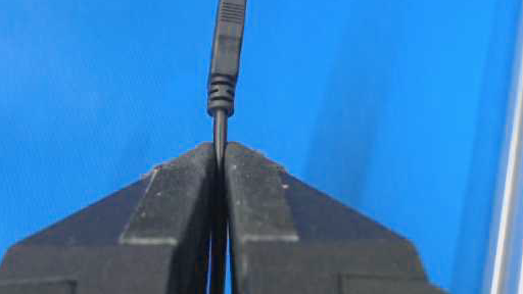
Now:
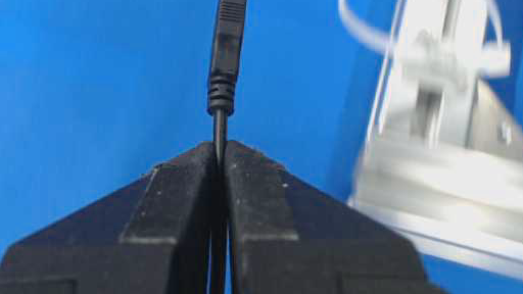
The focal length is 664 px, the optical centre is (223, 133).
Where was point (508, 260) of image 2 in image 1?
out of view
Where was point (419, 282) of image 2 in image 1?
on the gripper
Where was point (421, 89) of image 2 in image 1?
out of view
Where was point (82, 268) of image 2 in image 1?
on the gripper
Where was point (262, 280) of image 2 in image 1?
on the gripper
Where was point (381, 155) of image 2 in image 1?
out of view
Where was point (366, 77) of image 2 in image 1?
out of view
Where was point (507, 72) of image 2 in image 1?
out of view
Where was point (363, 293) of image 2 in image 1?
on the gripper
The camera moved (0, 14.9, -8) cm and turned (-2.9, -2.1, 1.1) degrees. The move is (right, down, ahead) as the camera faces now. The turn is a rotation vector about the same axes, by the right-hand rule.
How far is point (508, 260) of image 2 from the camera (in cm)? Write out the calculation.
Same point in image 1: out of view, so can't triangulate
Depth by eye ~ 20.2 cm
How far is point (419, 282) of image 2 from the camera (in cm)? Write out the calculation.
Same point in image 1: it moves with the camera, so can't triangulate
Depth by eye ~ 7.3 cm
